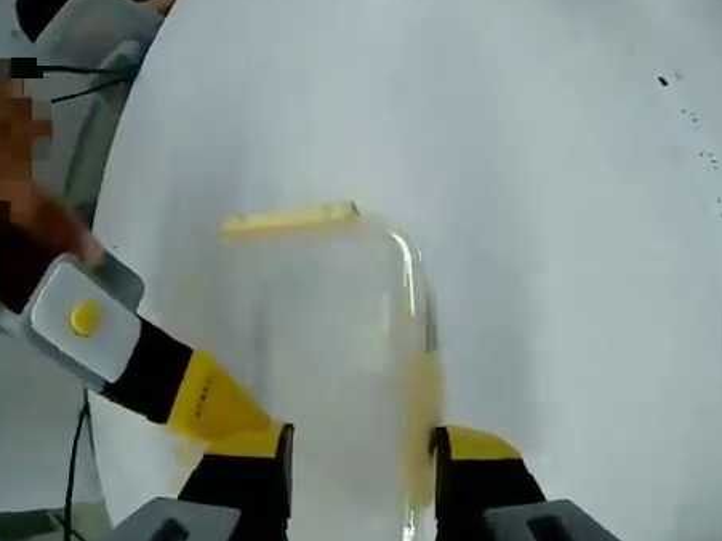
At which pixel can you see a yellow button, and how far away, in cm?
(82, 319), 6.1 cm

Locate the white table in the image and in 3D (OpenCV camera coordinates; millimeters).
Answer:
[586, 180], at (151, -61, 185)

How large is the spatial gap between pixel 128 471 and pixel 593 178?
449 millimetres

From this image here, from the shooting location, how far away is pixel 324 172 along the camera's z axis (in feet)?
0.74

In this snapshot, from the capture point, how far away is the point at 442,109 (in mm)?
217

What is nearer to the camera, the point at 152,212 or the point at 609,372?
the point at 609,372

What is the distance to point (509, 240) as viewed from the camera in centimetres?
19.0

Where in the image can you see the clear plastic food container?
(333, 402)

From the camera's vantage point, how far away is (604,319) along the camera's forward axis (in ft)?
0.55

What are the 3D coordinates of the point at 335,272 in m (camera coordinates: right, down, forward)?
(-0.016, 0.001, 0.210)

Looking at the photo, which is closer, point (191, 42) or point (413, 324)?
point (413, 324)

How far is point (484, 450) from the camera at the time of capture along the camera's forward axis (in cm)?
8.5

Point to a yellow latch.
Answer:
(290, 220)

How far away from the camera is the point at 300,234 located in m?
0.22

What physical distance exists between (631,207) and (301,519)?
30.8 cm

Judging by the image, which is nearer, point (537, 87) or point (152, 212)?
point (537, 87)

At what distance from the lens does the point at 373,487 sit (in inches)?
6.99

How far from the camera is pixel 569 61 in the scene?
8.00 inches

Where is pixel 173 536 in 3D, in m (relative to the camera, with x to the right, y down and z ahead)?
(-0.035, 0.050, 0.041)

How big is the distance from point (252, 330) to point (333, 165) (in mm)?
124

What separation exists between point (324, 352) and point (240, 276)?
0.08m
